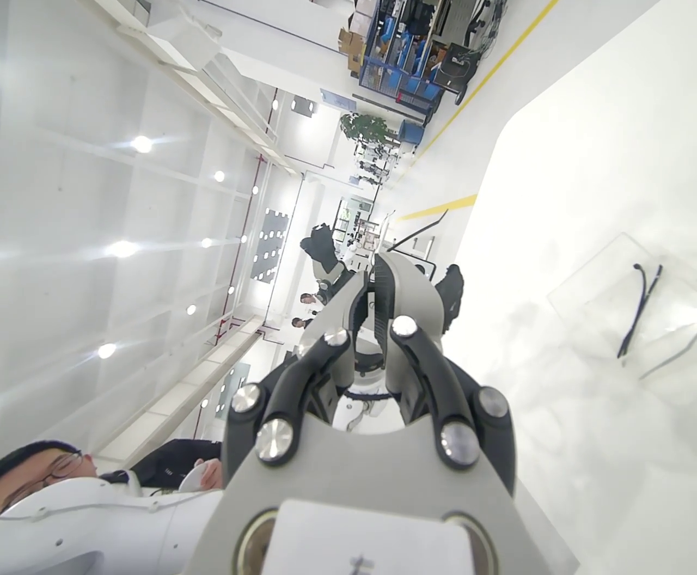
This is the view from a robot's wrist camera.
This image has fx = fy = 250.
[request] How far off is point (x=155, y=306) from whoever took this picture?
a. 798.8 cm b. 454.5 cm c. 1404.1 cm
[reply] b. 454.5 cm
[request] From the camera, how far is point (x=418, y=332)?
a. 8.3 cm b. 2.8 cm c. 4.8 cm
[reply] a. 8.3 cm
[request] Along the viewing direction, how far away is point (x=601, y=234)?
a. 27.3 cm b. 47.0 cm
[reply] a. 27.3 cm
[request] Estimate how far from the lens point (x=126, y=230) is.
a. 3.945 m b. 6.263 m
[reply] a. 3.945 m
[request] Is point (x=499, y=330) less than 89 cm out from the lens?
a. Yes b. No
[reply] a. Yes
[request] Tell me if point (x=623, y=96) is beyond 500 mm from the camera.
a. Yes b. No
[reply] b. No
